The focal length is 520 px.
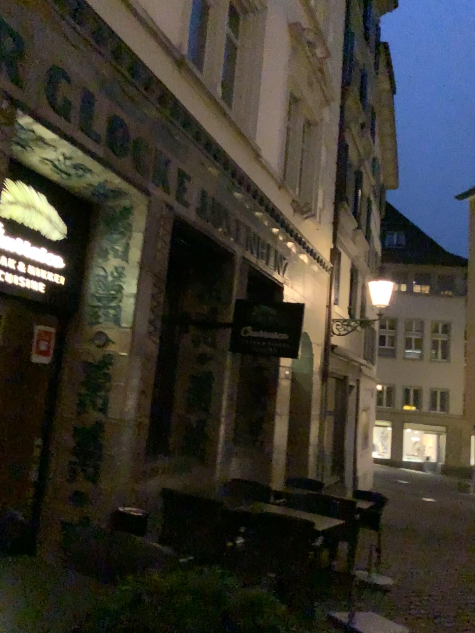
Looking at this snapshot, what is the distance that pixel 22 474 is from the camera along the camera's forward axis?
14.4 feet

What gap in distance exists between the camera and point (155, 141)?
454cm

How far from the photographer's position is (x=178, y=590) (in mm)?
1345

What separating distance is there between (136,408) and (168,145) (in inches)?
91.9

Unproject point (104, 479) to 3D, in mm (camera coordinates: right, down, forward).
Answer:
(-1059, 1359, 4172)

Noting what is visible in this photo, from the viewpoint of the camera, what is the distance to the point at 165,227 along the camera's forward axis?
4.71 metres

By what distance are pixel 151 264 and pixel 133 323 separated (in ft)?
1.82

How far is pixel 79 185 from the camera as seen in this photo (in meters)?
3.93

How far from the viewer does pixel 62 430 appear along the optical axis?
4203 mm

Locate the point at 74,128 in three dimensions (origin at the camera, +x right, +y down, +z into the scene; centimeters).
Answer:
(-112, -125, 361)

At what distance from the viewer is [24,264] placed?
3.79 meters

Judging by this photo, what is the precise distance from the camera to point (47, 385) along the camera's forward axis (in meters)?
4.36

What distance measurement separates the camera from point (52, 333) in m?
4.37

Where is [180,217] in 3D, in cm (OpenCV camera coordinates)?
(-52, -86, 488)

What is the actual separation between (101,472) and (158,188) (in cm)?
244
